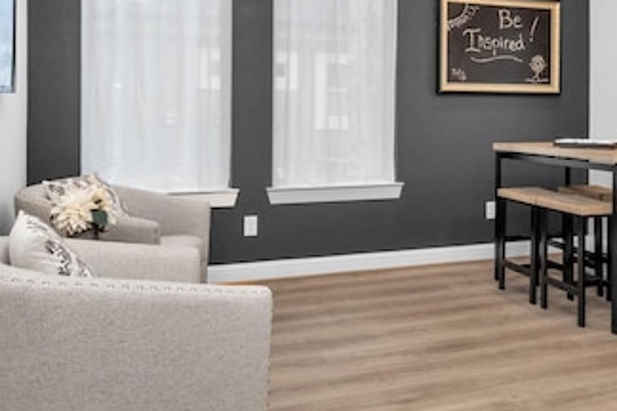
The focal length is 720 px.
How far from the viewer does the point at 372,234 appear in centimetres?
477

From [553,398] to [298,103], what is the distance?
8.24 ft

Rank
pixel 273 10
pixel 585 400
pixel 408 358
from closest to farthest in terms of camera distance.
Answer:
pixel 585 400
pixel 408 358
pixel 273 10

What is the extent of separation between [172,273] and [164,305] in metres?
0.96

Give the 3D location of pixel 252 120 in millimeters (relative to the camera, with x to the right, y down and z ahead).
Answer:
(-332, -519, 4450)

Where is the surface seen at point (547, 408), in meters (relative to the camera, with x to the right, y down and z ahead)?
(0.85, 0.72, 2.56)

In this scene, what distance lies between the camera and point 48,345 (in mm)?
1677

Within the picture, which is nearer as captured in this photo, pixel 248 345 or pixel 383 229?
pixel 248 345

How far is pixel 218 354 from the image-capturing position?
5.90 ft

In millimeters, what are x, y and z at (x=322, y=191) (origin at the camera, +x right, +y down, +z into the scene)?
(98, -94, 4619)

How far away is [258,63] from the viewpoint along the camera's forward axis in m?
4.41

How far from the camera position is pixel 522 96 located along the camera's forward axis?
194 inches

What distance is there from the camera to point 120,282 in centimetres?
177

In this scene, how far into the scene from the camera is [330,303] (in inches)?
158

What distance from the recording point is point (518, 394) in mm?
2690

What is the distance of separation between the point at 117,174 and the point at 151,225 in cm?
121

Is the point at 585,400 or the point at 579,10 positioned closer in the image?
the point at 585,400

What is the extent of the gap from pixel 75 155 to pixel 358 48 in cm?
180

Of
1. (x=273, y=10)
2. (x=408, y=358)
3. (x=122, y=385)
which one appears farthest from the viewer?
(x=273, y=10)

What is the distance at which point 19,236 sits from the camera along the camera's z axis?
2121 mm

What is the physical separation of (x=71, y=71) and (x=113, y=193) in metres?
1.01

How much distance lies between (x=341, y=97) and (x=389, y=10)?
67cm

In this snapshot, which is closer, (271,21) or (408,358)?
(408,358)
